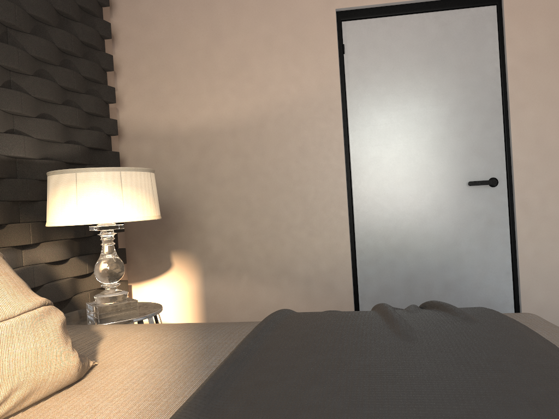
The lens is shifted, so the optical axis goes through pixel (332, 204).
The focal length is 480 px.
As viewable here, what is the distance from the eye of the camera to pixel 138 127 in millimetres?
3130

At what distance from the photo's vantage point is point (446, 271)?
2960 millimetres

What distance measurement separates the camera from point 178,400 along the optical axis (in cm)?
75

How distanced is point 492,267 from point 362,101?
1294mm

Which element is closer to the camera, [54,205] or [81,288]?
[54,205]

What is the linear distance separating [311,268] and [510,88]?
1620 mm

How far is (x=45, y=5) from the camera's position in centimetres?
238

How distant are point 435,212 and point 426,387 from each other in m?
2.32

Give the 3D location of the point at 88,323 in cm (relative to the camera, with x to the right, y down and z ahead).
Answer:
(-100, 48, 196)

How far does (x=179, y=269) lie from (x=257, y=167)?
84cm

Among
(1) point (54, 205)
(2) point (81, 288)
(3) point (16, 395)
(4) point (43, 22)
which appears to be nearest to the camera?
(3) point (16, 395)

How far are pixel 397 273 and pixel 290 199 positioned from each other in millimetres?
814

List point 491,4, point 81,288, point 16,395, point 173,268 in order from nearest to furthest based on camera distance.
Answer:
point 16,395 < point 81,288 < point 491,4 < point 173,268

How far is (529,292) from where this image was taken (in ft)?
9.35

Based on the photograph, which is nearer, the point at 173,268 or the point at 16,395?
the point at 16,395

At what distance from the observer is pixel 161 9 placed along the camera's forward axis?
10.2 feet

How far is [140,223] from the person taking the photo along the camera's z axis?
10.3ft

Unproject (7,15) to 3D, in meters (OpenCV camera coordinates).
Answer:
(-1.44, -0.84, 2.14)

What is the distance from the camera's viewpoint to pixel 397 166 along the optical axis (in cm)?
299

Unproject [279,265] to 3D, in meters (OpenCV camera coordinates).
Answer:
(-0.33, 0.39, 3.03)

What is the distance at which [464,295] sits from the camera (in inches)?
116

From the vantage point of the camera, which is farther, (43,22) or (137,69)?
(137,69)

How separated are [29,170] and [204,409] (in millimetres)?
2076
